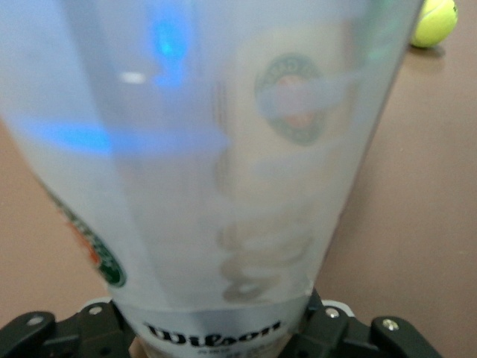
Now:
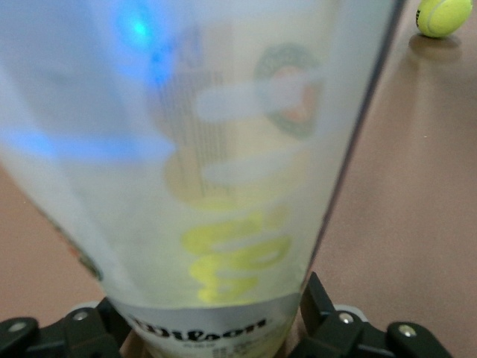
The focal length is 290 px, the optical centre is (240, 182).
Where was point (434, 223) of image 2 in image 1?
[402, 235]
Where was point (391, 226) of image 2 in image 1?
[362, 237]
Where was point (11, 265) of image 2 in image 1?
out of view
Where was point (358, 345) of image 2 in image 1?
on the gripper
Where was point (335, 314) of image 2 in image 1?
on the gripper
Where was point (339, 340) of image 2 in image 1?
on the gripper
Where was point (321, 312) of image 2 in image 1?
on the gripper
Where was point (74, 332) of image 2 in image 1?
on the gripper
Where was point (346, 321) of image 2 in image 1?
on the gripper
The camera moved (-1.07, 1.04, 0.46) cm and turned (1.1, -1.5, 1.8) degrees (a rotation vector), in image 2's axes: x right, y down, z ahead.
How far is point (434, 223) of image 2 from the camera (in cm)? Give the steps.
In image 1: (402, 235)
Lens distortion: small
Without the rotation = (402, 235) rotated by (-1.1, 1.5, -1.8) degrees = (414, 236)
Shift in x = 414 - 434 = -20 px
Pixels from centre = 414 - 240 = 174 px
Depth = (focal length * move right - pixels from centre * move ahead) / shift = (290 * (-1.07) - 174 * 0.46) / (-20) = (-310.3 - 80.04) / (-20) = -390.34 / (-20) = 19.5 cm
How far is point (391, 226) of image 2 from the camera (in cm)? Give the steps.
In image 1: (362, 237)
Lens distortion: small
Without the rotation = (362, 237) rotated by (-1.1, 1.5, -1.8) degrees = (373, 239)
Shift in x = 373 - 391 = -18 px
Pixels from centre = 373 - 240 = 133 px
Depth = (focal length * move right - pixels from centre * move ahead) / shift = (290 * (-1.07) - 133 * 0.46) / (-18) = (-310.3 - 61.18) / (-18) = -371.48 / (-18) = 20.6 cm
